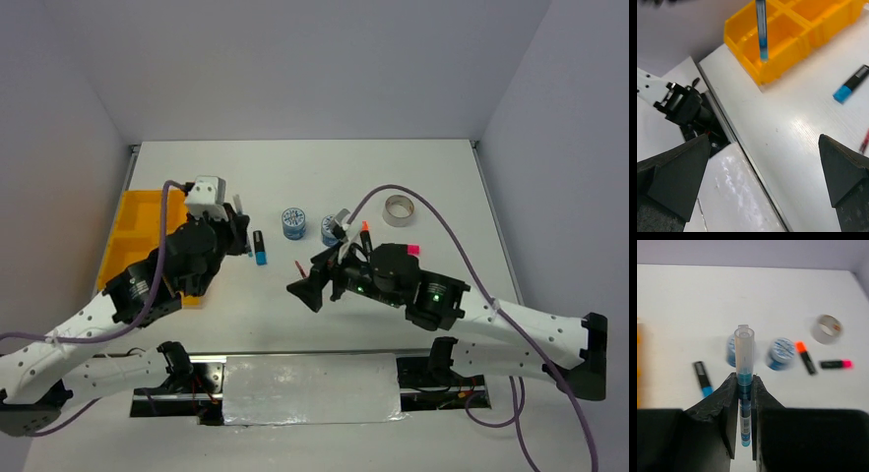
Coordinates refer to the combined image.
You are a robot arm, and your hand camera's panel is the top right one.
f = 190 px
1. How far would the fingers have to move in a straight line to touch the thin red pen seen at (866,138)?
29.2 centimeters.
